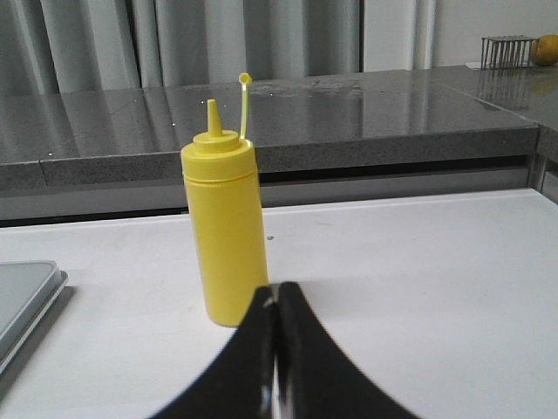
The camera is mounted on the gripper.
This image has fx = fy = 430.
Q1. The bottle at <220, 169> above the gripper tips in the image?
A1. Yes.

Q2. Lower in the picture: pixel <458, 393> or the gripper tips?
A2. Pixel <458, 393>.

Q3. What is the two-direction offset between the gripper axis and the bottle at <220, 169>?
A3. Left 4.8 cm, down 2.4 cm.

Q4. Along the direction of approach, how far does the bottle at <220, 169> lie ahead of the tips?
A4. 22.1 cm.

